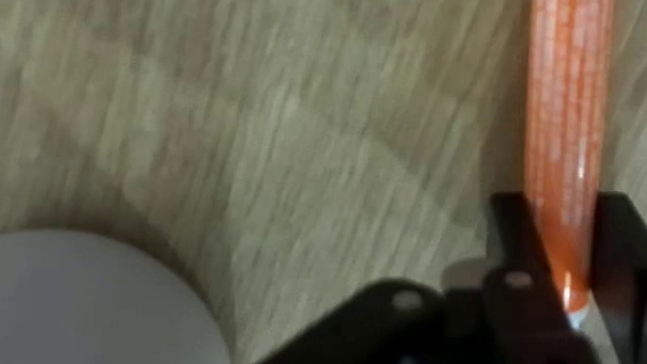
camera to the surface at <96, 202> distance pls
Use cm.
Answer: 18.5
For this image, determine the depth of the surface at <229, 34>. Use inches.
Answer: 6.6
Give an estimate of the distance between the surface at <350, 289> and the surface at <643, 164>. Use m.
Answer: 0.074
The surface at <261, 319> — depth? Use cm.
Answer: 19.2
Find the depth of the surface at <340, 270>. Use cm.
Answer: 18.5
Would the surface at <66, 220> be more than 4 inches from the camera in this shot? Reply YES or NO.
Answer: YES
